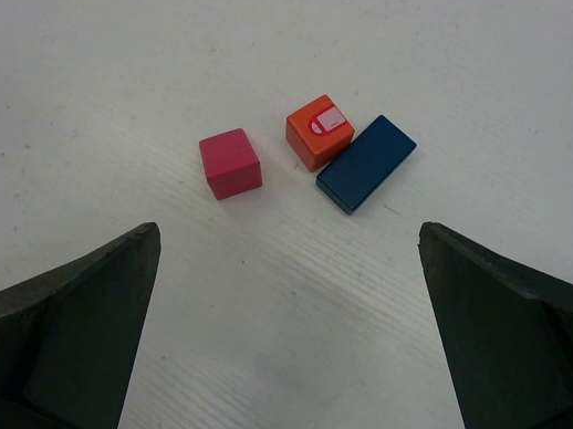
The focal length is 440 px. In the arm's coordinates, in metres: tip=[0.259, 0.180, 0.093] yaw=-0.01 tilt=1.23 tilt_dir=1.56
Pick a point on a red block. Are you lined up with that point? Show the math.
Red block: pixel (232, 164)
Where the gripper would land if it went straight down: (289, 267)
Offset right in the picture ≈ -0.031 m
Offset up in the picture ≈ 0.050 m
Picture right, in the arm's axes = (cos(yaw), sin(yaw)) = (cos(-0.01), sin(-0.01)) = (1.000, -0.010)
Picture up, in the arm's axes = (-sin(yaw), cos(yaw)) = (0.010, 1.000)
Move = offset right × picture right + offset up × picture up = -0.031 × (1.000, -0.010) + 0.050 × (0.010, 1.000) = (-0.030, 0.050) m
Goal = tip + move = (0.259, 0.180) + (-0.030, 0.050) = (0.229, 0.230) m
Length of the move = √((-0.030)² + 0.050²) = 0.058 m
Lined up (within 0.02 m)? 0.058 ≥ 0.02, so no
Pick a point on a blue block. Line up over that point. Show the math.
Blue block: pixel (350, 179)
Where the gripper would land if it went straight down: (289, 267)
Offset right in the picture ≈ 0.035 m
Offset up in the picture ≈ 0.048 m
Picture right, in the arm's axes = (cos(yaw), sin(yaw)) = (cos(-0.01), sin(-0.01)) = (1.000, -0.010)
Picture up, in the arm's axes = (-sin(yaw), cos(yaw)) = (0.010, 1.000)
Move = offset right × picture right + offset up × picture up = 0.035 × (1.000, -0.010) + 0.048 × (0.010, 1.000) = (0.035, 0.048) m
Goal = tip + move = (0.259, 0.180) + (0.035, 0.048) = (0.294, 0.228) m
Length of the move = √(0.035² + 0.048²) = 0.059 m
Lined up before the move (within 0.02 m)? 0.059 ≥ 0.02, so no
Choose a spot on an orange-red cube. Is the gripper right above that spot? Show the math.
Orange-red cube: pixel (318, 131)
Where the gripper would land if it went straight down: (289, 267)
Offset right in the picture ≈ 0.015 m
Offset up in the picture ≈ 0.072 m
Picture right, in the arm's axes = (cos(yaw), sin(yaw)) = (cos(-0.01), sin(-0.01)) = (1.000, -0.010)
Picture up, in the arm's axes = (-sin(yaw), cos(yaw)) = (0.010, 1.000)
Move = offset right × picture right + offset up × picture up = 0.015 × (1.000, -0.010) + 0.072 × (0.010, 1.000) = (0.016, 0.072) m
Goal = tip + move = (0.259, 0.180) + (0.016, 0.072) = (0.275, 0.252) m
Length of the move = √(0.016² + 0.072²) = 0.074 m
Lined up (within 0.02 m)? 0.074 ≥ 0.02, so no
